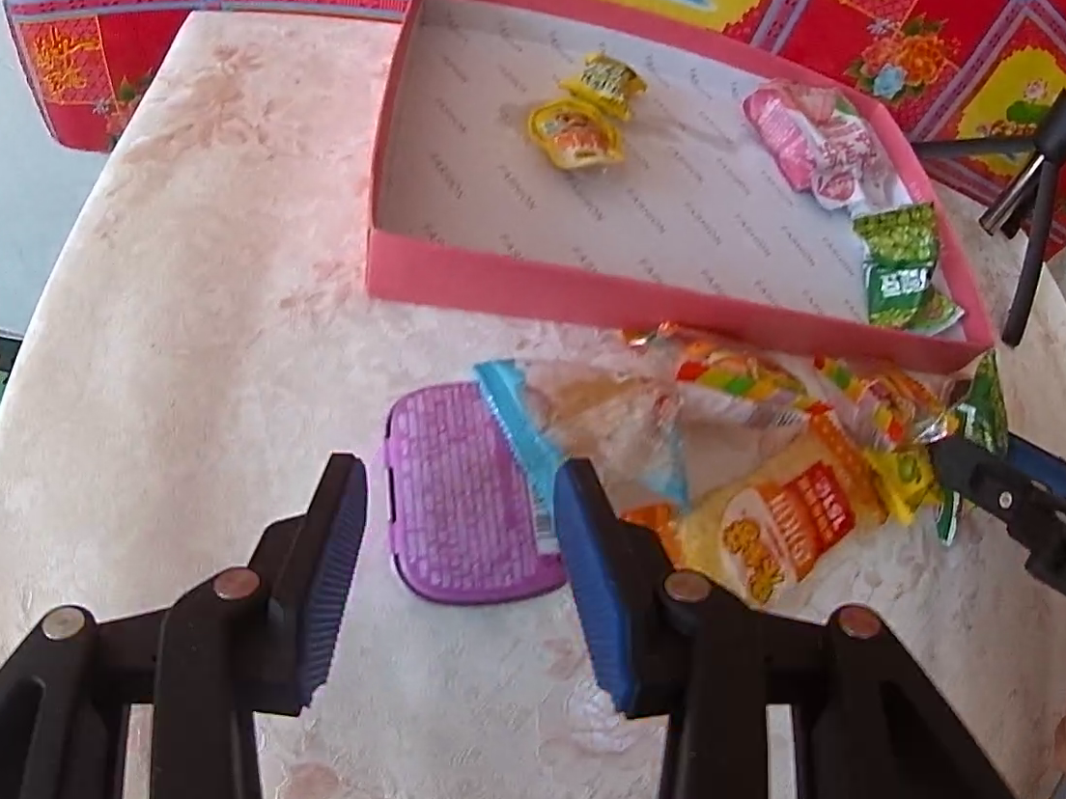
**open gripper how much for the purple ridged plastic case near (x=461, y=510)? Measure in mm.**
Around 37 millimetres, I'd say.

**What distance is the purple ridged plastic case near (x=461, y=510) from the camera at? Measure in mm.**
139 millimetres or so.

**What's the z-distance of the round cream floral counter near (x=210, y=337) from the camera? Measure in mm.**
Somewhere near 168 millimetres.

